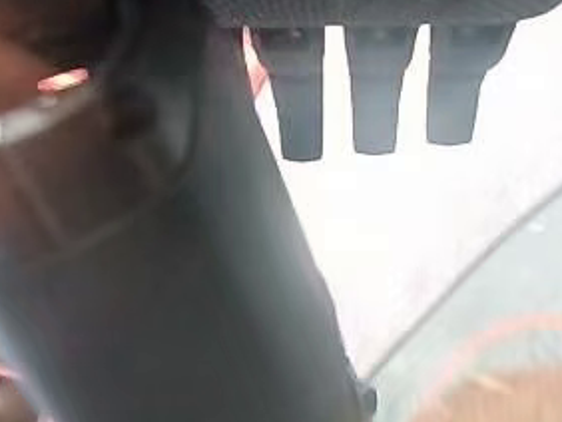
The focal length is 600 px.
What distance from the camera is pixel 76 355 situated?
66 millimetres

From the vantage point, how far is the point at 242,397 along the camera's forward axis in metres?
0.08

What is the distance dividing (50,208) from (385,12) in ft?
0.15

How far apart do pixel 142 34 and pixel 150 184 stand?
0.01 metres

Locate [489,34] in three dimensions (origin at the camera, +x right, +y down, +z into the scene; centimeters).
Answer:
(3.4, -2.8, 9.4)

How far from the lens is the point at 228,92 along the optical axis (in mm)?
66

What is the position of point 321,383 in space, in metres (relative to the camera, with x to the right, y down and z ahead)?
(0.006, 0.024, 0.083)

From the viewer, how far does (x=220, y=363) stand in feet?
0.24

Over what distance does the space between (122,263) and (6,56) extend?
0.074 feet

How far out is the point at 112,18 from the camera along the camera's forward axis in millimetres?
56

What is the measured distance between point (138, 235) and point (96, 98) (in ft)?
0.05

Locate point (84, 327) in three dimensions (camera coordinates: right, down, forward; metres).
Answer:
(-0.020, 0.012, 0.064)

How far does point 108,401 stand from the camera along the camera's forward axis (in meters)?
0.07

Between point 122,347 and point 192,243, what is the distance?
0.55 inches

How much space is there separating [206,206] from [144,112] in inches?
0.48

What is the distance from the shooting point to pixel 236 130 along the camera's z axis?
6.6 centimetres

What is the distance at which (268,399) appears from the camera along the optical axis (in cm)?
7.8

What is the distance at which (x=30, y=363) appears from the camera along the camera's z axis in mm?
67
